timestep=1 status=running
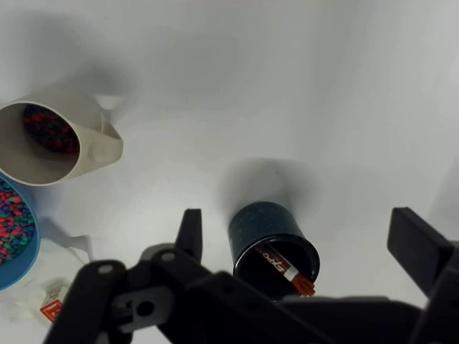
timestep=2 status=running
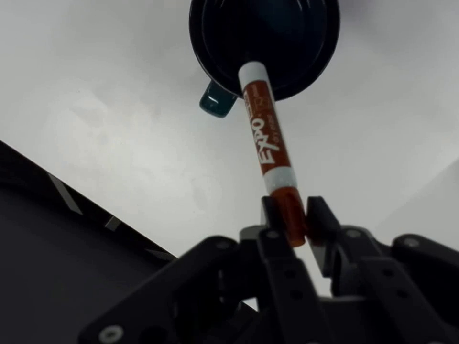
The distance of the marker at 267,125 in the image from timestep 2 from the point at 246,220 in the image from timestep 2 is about 23.9 centimetres.
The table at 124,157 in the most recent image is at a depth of 38.8 centimetres.
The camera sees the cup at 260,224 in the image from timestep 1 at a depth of 41.5 centimetres.
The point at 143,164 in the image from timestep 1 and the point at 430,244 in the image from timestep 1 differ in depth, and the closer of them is the point at 430,244 in the image from timestep 1.
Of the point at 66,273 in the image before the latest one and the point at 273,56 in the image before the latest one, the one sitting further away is the point at 66,273 in the image before the latest one.
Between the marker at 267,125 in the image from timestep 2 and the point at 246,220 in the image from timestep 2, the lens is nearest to the marker at 267,125 in the image from timestep 2.
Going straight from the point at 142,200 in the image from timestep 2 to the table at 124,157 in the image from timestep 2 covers 5.6 centimetres.
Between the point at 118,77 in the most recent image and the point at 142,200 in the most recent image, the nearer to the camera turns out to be the point at 118,77 in the most recent image.
